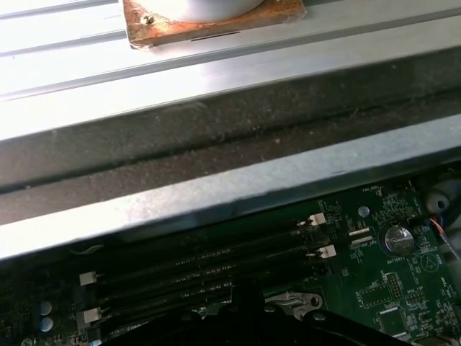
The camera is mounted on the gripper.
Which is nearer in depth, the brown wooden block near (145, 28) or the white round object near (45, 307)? the white round object
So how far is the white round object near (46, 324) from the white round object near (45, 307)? roughly 1.0 centimeters
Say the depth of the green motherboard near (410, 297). roughly 18.6 centimeters
